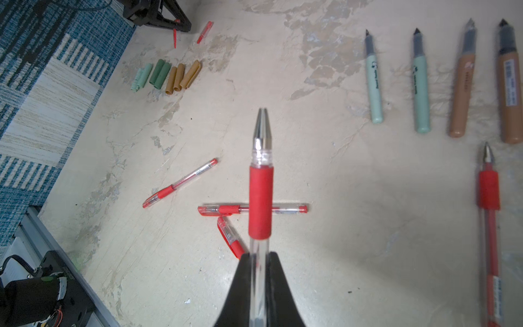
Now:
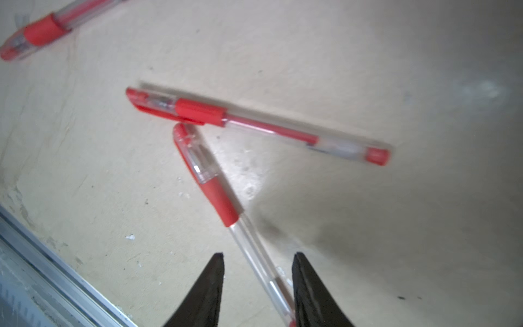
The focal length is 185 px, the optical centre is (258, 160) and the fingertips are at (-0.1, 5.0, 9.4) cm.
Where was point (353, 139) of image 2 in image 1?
[293, 204]
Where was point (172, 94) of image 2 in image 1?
[216, 205]
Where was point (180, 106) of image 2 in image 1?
[220, 208]
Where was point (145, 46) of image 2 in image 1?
[206, 188]
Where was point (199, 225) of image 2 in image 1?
[229, 276]
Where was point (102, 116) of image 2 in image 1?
[182, 224]
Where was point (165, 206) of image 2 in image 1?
[211, 269]
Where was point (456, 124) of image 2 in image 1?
[329, 189]
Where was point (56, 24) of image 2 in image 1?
[172, 188]
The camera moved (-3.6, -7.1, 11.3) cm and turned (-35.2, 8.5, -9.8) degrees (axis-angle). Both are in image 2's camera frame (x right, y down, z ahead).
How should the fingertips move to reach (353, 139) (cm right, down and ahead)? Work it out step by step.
Same point in image 1: (293, 204)
Lens distortion: small
With the camera's turn undone = (293, 204) rotated by (35.2, -8.5, 9.8) degrees = (267, 90)
Disparity in x = 267 - 353 = -86 px
Pixels from centre = 267 - 258 = 9 px
Depth = (focal length · move right - pixels from centre · move ahead) / disparity = (185 · (-3.6) - 9 · 11.3) / (-86) = (-666 - 101.7) / (-86) = -767.7 / (-86) = 8.9 cm
Right of the camera = (x - centre x) · depth / focal length = (353 - 258) · 8.9 / 185 = 4.6 cm
Down from the camera = (y - centre y) · depth / focal length = (139 - 160) · 8.9 / 185 = -1.0 cm
From the fingertips = (right, down, depth) - fingertips = (4.6, -1.0, 8.9) - (-0.1, 5.0, 9.4) = (4.7, -6.0, -0.5) cm
Between the fingers? no
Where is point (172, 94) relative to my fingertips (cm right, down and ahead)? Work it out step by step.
Same point in image 1: (216, 205)
Lens distortion: small, but non-square pixels can throw off triangulation
Depth by eye ≈ 11.6 cm
Right of the camera ≈ -5.4 cm
Down from the camera ≈ -3.9 cm
From the fingertips = (right, down, depth) - fingertips = (-5.4, -3.9, 11.6) - (-0.1, 5.0, 9.4) = (-5.3, -8.9, 2.2) cm
Between the fingers? no
